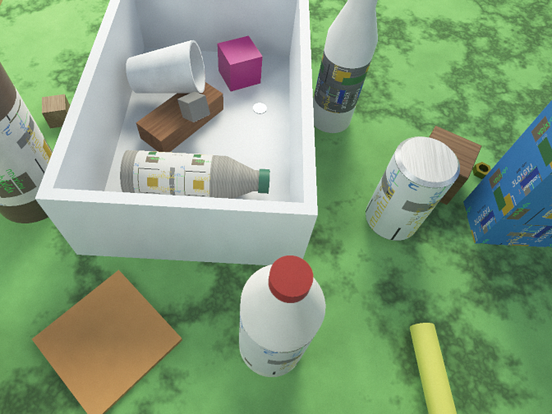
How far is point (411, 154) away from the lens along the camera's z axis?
43.5 centimetres

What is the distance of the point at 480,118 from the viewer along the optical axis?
64.4 cm

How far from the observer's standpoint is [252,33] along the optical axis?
64.5 cm

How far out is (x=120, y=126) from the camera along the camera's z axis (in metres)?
0.57

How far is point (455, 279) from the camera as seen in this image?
0.50 metres

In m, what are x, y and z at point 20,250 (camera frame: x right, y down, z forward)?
(-0.297, 0.050, 0.471)

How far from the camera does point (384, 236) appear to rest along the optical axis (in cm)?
51.4

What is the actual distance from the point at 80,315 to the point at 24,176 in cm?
15.9

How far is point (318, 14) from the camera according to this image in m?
0.75

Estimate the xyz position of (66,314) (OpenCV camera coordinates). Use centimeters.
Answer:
(-22.2, 11.3, 43.1)

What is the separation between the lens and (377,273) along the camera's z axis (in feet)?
1.63

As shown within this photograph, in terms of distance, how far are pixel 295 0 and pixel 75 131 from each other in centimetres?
36.4

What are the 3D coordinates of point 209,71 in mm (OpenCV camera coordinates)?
(-103, -211, 648)

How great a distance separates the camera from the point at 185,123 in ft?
1.80

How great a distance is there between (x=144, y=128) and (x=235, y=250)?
0.21m

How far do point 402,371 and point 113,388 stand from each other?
291 mm

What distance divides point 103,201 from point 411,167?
0.981 ft

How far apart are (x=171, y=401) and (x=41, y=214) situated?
10.47 inches
